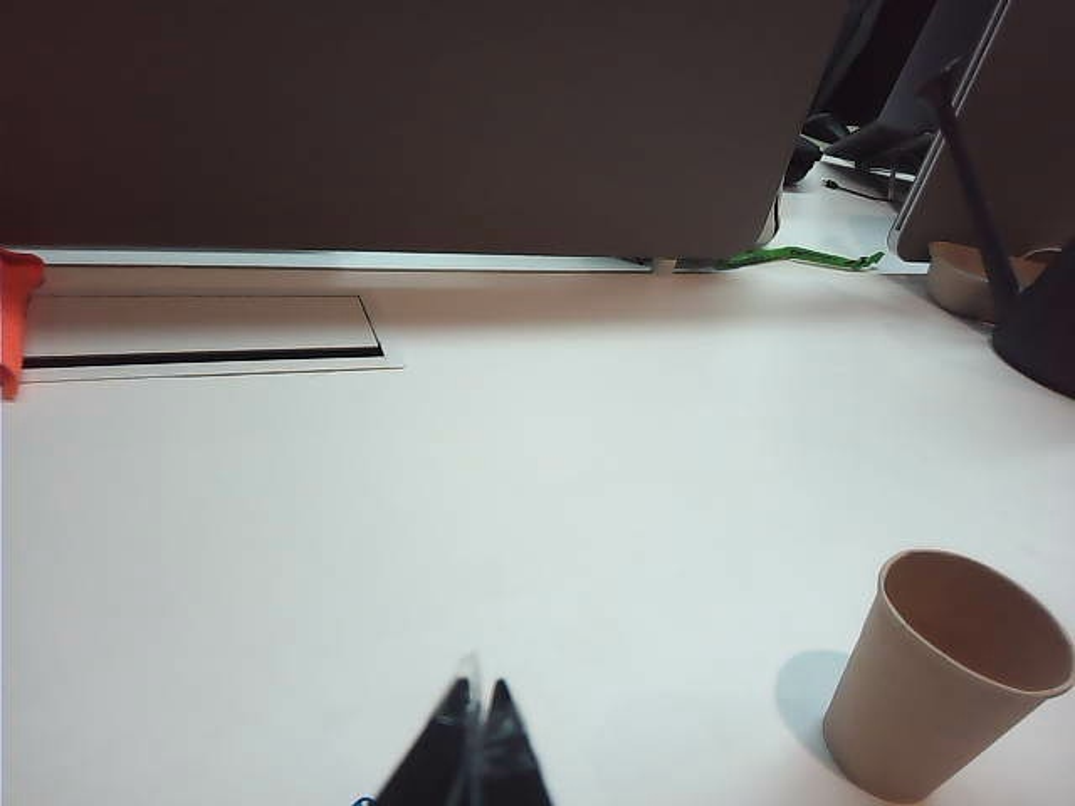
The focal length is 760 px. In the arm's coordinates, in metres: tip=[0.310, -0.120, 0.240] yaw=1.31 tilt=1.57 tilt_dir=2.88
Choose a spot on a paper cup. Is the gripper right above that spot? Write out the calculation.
Paper cup: pixel (951, 699)
Going straight down, the gripper lands: below the image
Offset right in the image ≈ 0.179 m
Offset up in the image ≈ 0.137 m
Image right, in the arm's axes = (cos(yaw), sin(yaw)) = (cos(1.31), sin(1.31)) = (0.258, 0.966)
Image up, in the arm's axes = (-sin(yaw), cos(yaw)) = (-0.966, 0.258)
Move = offset right · image right + offset up · image up = 0.179 · (0.258, 0.966) + 0.137 · (-0.966, 0.258) = (-0.086, 0.208) m
New position = tip + move = (0.310, -0.120) + (-0.086, 0.208) = (0.224, 0.088) m
Distance to move = √((-0.086)² + 0.208²) = 0.225 m
Lined up (within 0.02 m)? 0.225 ≥ 0.02, so no
